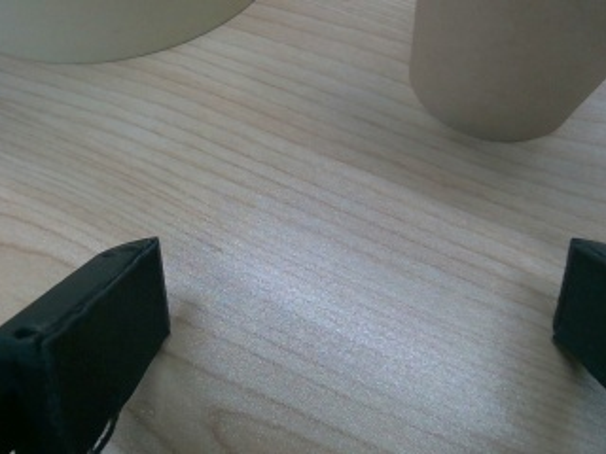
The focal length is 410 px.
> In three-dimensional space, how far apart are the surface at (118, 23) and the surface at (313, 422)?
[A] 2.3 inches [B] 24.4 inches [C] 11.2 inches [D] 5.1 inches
D
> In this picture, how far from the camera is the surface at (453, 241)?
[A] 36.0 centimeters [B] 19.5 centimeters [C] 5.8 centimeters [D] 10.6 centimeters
D
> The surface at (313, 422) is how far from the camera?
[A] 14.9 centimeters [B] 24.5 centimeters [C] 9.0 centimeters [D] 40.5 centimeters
C
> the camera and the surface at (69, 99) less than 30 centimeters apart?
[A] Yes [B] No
A
